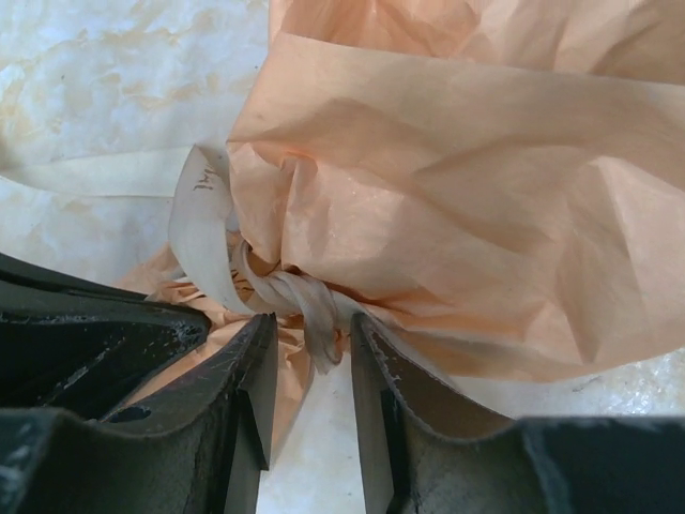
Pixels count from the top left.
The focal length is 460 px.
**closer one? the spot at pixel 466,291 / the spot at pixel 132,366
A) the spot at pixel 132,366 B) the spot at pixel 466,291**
B

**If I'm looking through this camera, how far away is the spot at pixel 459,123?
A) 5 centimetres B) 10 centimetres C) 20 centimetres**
B

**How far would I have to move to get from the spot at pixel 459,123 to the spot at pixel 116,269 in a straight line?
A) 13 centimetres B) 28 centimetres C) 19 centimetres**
C

